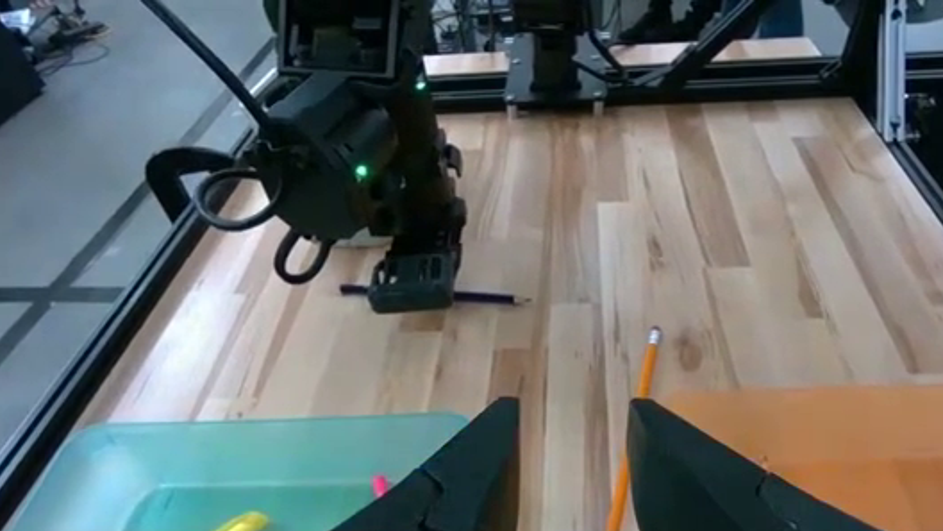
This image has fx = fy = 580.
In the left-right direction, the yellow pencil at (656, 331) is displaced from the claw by 8.8 cm to the right.
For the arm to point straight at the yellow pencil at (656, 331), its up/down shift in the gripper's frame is 10.5 cm down.
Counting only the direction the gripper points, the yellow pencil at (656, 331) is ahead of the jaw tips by 33.5 cm.
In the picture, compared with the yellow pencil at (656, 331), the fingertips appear lower.
